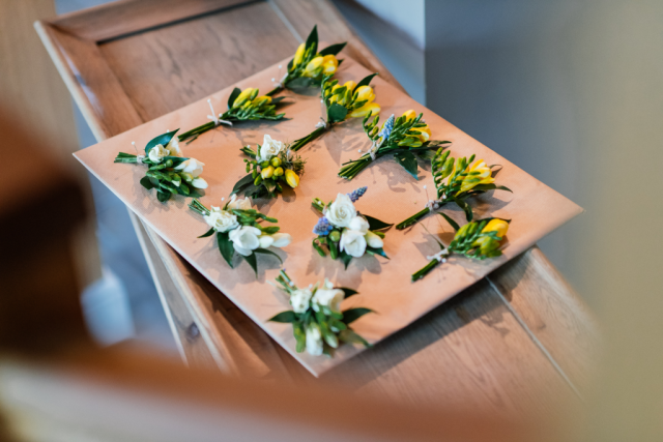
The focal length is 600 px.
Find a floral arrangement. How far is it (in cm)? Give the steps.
Pixel: (457, 184)
Endpoints: (396, 225), (495, 166)
Size in the image = sqrt((495 - 396)^2 + (225 - 166)^2) = 115 px
Actual size ≈ 11.7 cm
Depth = focal length * actual size / size in the image = 600 * 11.7 / 115 = 61.0 cm
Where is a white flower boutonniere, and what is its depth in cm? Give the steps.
Pixel: (319, 316)
Endpoints: (277, 282), (370, 346)
Size in the image = sqrt((370 - 277)^2 + (346 - 282)^2) = 113 px
Actual size ≈ 9.8 cm
Depth = focal length * actual size / size in the image = 600 * 9.8 / 113 = 52.0 cm
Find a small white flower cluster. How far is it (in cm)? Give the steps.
Pixel: (242, 232)
Endpoints: (209, 210), (284, 246)
Size in the image = sqrt((284 - 209)^2 + (246 - 210)^2) = 83 px
Actual size ≈ 7.9 cm
Depth = focal length * actual size / size in the image = 600 * 7.9 / 83 = 57.1 cm
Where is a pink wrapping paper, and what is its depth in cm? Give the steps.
Pixel: (323, 185)
Endpoints: (79, 156), (576, 214)
Size in the image = sqrt((576 - 79)^2 + (214 - 156)^2) = 500 px
Actual size ≈ 51.2 cm
Depth = focal length * actual size / size in the image = 600 * 51.2 / 500 = 61.4 cm
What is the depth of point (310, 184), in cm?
64.6
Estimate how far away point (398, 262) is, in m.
0.574
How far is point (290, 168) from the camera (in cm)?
64.5
